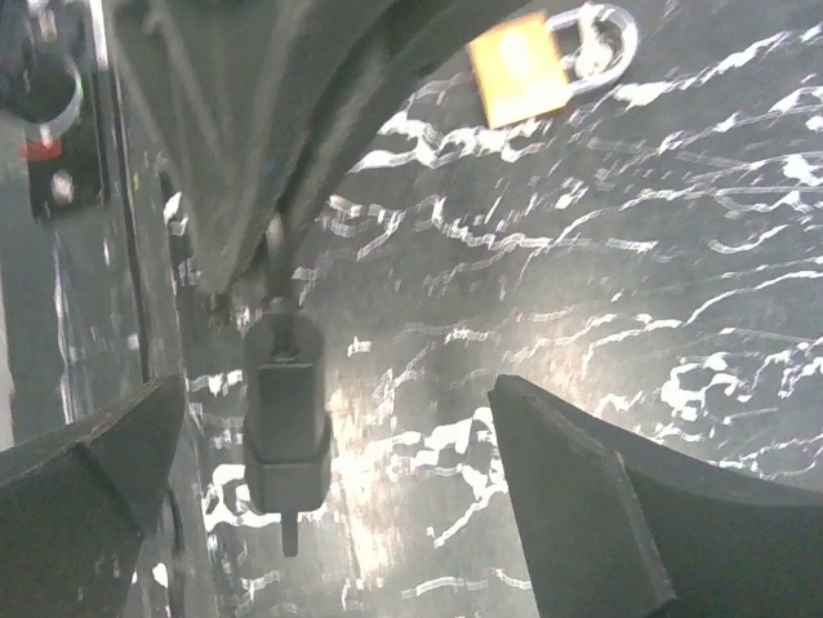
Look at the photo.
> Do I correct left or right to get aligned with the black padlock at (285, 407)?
Horizontally, the black padlock at (285, 407) is offset from the gripper to the left.
